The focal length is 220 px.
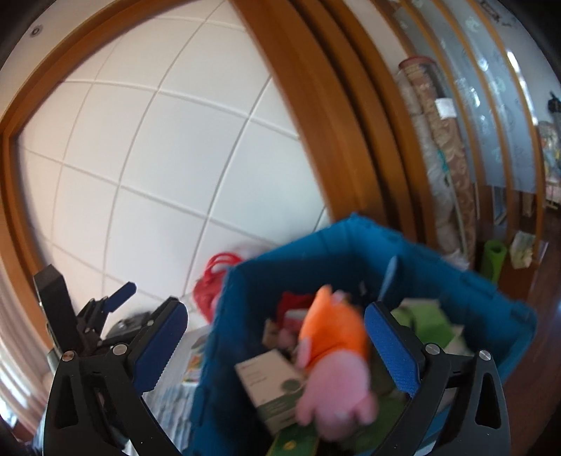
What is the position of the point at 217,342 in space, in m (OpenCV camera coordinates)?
(-0.095, 0.169, 0.318)

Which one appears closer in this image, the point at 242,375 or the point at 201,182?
the point at 242,375

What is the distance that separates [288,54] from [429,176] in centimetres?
76.0

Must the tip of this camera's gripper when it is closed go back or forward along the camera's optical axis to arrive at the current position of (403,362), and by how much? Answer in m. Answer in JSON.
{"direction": "back", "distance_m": 0.062}

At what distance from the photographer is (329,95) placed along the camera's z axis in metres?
0.605

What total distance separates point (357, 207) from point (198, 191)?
1.969ft

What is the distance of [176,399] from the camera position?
0.518 meters

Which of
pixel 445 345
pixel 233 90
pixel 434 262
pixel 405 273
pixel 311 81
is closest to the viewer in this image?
pixel 445 345

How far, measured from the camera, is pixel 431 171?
0.732 meters

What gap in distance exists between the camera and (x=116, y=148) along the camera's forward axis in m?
0.657

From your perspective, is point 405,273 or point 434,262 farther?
point 405,273

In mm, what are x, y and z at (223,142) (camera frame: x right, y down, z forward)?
(-195, -360, 737)

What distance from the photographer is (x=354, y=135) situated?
2.143ft

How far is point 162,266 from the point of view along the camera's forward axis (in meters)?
0.815

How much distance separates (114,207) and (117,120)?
1.246ft

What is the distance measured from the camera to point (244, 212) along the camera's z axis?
0.816 m

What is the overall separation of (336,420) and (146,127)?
0.984 metres

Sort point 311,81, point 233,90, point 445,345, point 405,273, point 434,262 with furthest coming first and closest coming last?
point 233,90
point 311,81
point 405,273
point 434,262
point 445,345

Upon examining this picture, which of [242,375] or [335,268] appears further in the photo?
[335,268]

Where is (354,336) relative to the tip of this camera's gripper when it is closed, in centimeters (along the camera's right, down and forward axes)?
(8.8, 7.5, 8.8)

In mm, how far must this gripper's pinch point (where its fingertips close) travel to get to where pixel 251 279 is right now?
510

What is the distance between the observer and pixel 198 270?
0.845 m

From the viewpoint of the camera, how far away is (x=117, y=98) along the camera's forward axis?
23.26 inches

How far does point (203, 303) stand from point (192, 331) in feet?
0.958

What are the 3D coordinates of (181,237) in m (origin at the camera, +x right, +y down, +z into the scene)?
(-0.373, -0.006, 0.800)

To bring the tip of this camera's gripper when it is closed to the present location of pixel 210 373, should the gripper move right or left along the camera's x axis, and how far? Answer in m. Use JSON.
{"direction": "left", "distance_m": 0.093}

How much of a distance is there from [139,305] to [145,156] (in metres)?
0.663
